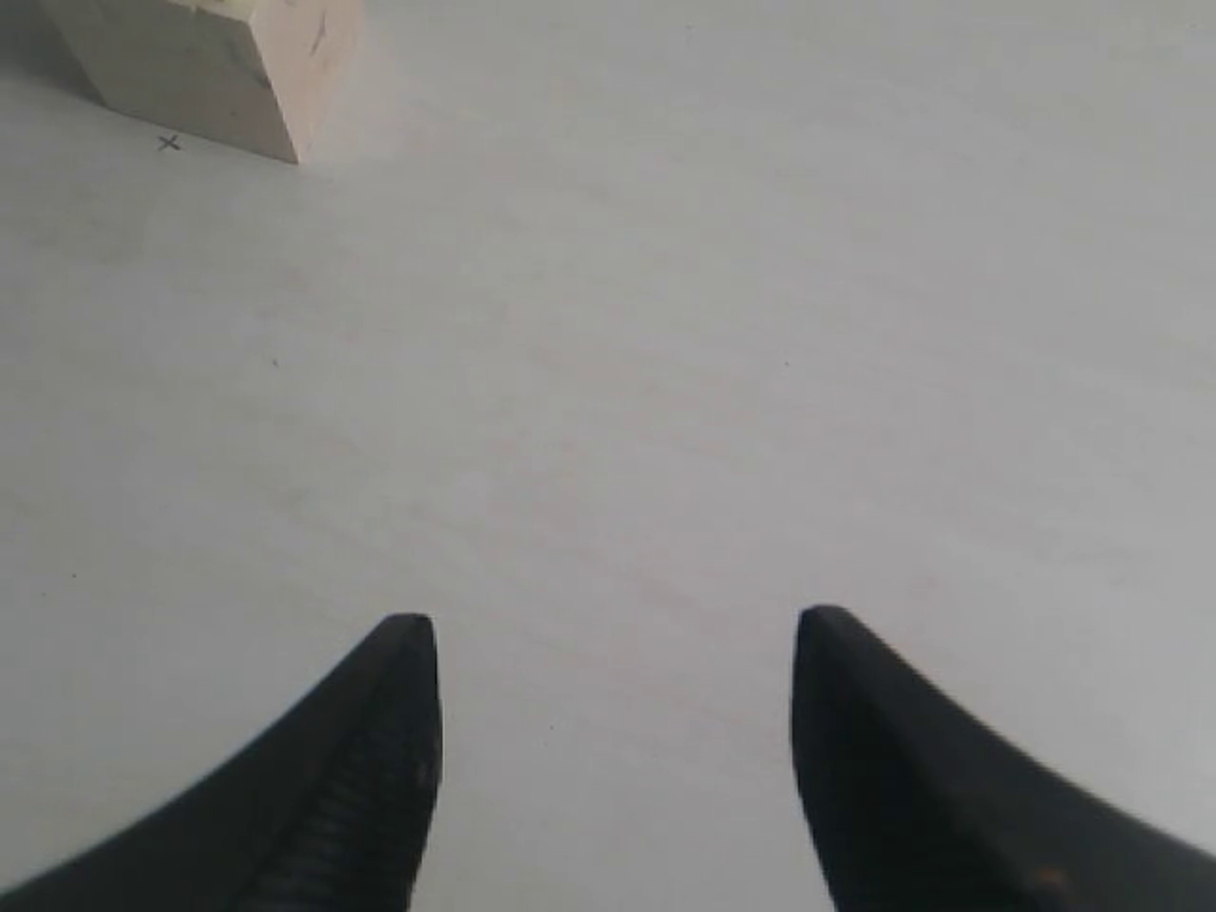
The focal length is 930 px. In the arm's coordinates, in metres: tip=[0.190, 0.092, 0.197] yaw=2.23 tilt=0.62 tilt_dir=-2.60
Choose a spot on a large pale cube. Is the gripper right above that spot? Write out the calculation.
Large pale cube: pixel (225, 71)
Where the gripper would land: (543, 675)
Gap right in the picture ≈ -0.119 m
Gap up in the picture ≈ 0.204 m
Picture right, in the arm's axes = (cos(yaw), sin(yaw)) = (cos(2.23), sin(2.23)) = (-0.612, 0.790)
Picture up, in the arm's axes = (-sin(yaw), cos(yaw)) = (-0.790, -0.612)
Move = gap right × picture right + gap up × picture up = -0.119 × (-0.612, 0.790) + 0.204 × (-0.790, -0.612) = (-0.088, -0.219) m
New position = tip + move = (0.190, 0.092) + (-0.088, -0.219) = (0.102, -0.127) m
Distance to move = √((-0.088)² + (-0.219)²) = 0.236 m
Lined up (within 0.02 m)? 0.236 ≥ 0.02, so no
